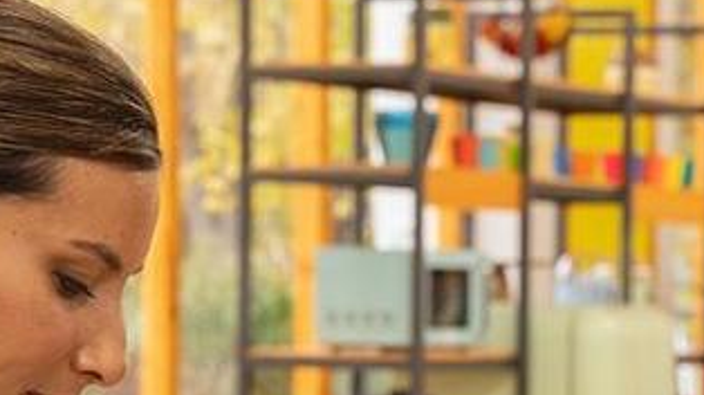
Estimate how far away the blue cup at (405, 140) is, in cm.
677.3
